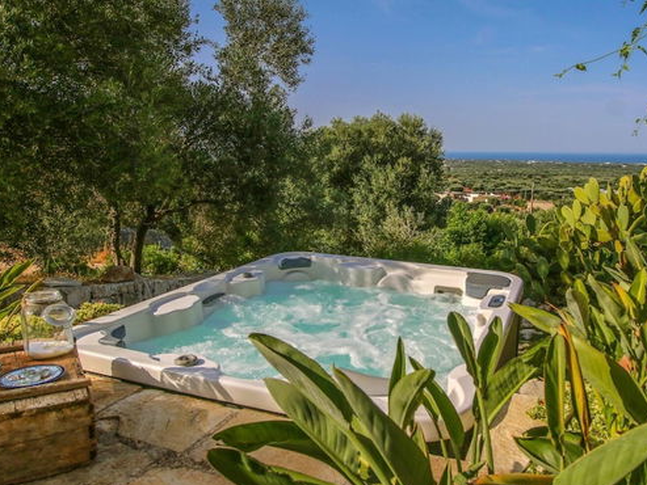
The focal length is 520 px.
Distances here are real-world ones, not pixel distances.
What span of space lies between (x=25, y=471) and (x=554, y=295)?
12.8 feet

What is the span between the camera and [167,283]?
21.9 feet

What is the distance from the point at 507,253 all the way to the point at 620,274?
73.6 inches

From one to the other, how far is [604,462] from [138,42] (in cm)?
692

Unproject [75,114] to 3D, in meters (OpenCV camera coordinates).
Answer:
(-2.41, -1.26, 5.48)

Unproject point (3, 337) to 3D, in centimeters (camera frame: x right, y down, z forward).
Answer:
(-206, 62, 365)

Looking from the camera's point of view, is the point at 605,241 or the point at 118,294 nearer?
the point at 605,241

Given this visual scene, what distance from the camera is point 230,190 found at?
7.77m

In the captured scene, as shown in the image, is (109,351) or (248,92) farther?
(248,92)

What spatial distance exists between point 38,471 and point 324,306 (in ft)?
11.1

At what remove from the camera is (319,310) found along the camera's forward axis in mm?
5227

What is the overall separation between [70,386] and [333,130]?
466 inches

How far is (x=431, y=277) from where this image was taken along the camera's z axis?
17.8ft

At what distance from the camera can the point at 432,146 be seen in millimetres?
12525

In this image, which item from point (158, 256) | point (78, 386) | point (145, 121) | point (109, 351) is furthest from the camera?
point (158, 256)

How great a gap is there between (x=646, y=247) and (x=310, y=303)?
10.4 ft

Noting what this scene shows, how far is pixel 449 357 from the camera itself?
159 inches

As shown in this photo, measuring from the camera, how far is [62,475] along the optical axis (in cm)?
219

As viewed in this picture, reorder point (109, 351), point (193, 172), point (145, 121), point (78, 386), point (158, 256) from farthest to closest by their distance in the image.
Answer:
1. point (158, 256)
2. point (193, 172)
3. point (145, 121)
4. point (109, 351)
5. point (78, 386)

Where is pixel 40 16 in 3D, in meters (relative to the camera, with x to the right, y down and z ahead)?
(-2.63, -2.12, 5.29)

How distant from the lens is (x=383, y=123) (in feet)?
42.3

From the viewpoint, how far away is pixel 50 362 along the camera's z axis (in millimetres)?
2437

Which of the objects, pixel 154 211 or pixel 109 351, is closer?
pixel 109 351
